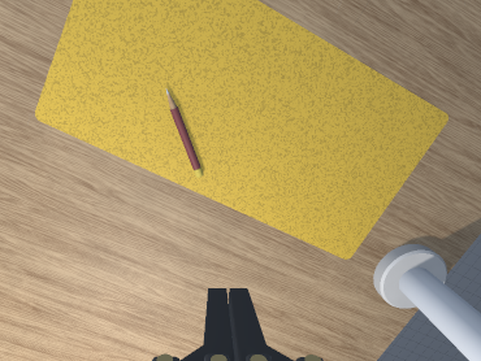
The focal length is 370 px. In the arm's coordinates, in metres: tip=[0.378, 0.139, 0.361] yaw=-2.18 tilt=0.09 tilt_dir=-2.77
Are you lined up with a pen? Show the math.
Pen: pixel (185, 136)
Going straight down, the gripper lands at: (191, 152)
Offset right in the picture: about -0.006 m
Offset up in the picture: about 0.018 m
Picture right, in the arm's axes = (cos(yaw), sin(yaw)) = (cos(-2.18), sin(-2.18)) = (-0.572, -0.820)
Picture up, in the arm's axes = (-sin(yaw), cos(yaw)) = (0.820, -0.572)
Move = offset right * picture right + offset up * picture up = -0.006 * (-0.572, -0.820) + 0.018 * (0.820, -0.572) = (0.018, -0.005) m
New position = tip + move = (0.378, 0.139) + (0.018, -0.005) = (0.396, 0.134) m
Distance to move = sqrt(0.018^2 + (-0.005)^2) = 0.019 m
Lined up (within 0.02 m)? 0.019 < 0.02, so yes
